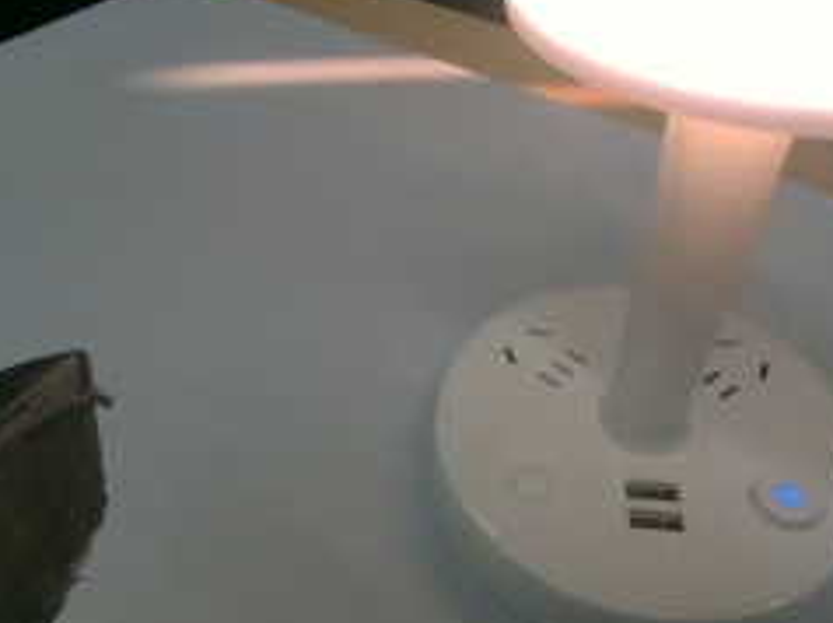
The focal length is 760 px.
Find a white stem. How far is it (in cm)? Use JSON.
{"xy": [719, 159], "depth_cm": 14.2}
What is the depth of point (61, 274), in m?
0.310
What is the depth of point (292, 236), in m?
0.322
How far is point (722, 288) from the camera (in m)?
0.164
